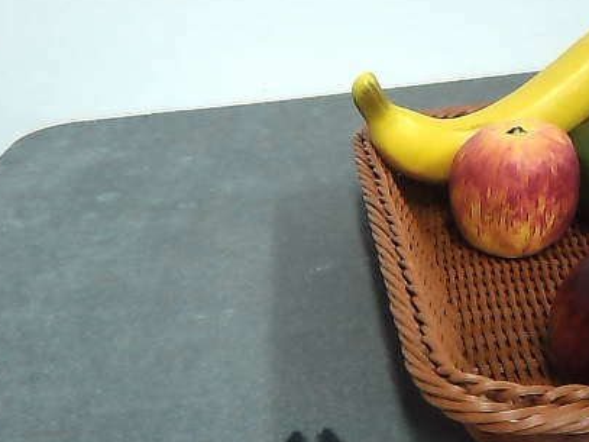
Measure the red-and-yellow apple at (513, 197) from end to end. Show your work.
Actual size ≈ 7.3 cm
Edge pixels: (513, 121), (513, 257)
Apparent size = 257 − 121 = 136 px
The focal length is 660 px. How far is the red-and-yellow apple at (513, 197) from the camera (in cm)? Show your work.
Depth = focal length × actual size ÷ apparent size = 660 × 7.3 ÷ 136 = 35.4 cm
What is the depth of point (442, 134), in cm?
39.0
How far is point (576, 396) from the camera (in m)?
0.206
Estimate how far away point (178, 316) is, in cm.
37.4
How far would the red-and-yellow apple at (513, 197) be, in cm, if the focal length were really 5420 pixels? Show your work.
Depth = focal length × actual size ÷ apparent size = 5420 × 7.3 ÷ 136 = 290.9 cm
